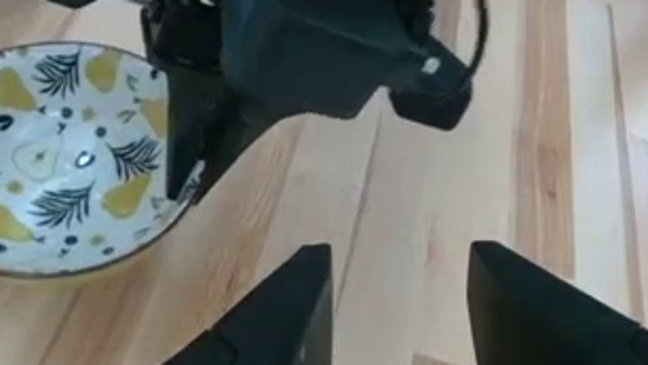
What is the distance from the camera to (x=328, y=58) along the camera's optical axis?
8.13 inches

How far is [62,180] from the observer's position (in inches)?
13.09

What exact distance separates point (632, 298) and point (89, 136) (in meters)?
0.317

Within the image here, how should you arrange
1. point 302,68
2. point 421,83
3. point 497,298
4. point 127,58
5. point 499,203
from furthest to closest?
point 499,203, point 127,58, point 421,83, point 302,68, point 497,298

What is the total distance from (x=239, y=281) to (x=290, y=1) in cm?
18.6

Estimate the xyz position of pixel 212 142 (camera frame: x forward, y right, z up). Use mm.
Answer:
(283, -46, 17)

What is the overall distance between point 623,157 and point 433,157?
0.484ft

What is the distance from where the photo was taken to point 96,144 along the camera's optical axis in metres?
0.339

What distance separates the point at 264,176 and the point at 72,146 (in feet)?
0.345

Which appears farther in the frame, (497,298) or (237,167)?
(237,167)

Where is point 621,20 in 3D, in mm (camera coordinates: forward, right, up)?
(579, 259, 141)

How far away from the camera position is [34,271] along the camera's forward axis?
10.76 inches

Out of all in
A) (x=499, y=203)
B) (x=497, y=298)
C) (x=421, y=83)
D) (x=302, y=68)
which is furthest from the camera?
(x=499, y=203)

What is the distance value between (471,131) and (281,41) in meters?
0.277

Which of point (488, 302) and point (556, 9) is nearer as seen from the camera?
point (488, 302)

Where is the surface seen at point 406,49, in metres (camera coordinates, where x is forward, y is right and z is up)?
(0.222, 0.027, 0.044)

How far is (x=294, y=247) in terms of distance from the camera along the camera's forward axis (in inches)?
14.46

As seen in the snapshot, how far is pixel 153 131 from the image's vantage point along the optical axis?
330 millimetres

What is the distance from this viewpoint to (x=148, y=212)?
31.8 cm

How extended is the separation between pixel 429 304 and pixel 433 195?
74mm

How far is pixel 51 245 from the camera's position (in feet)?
1.018

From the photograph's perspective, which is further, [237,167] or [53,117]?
[237,167]

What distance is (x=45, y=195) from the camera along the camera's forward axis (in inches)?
12.89
